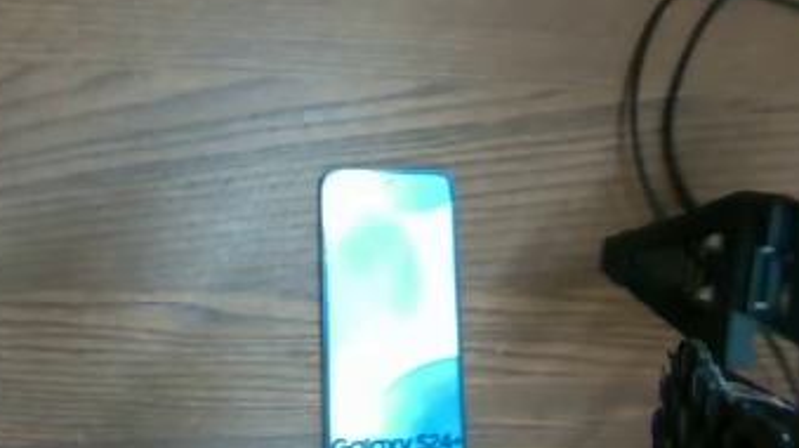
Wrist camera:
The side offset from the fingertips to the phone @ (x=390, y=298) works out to 46 millimeters to the right.
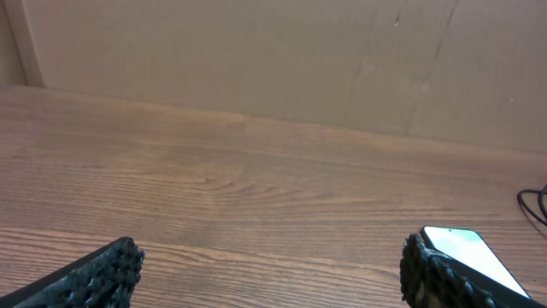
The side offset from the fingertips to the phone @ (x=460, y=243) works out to 230 millimeters to the right.
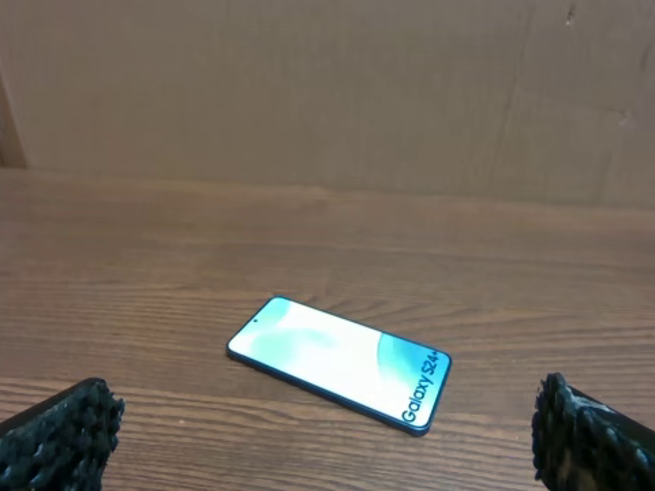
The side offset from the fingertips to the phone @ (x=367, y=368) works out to 26 millimeters to the right.
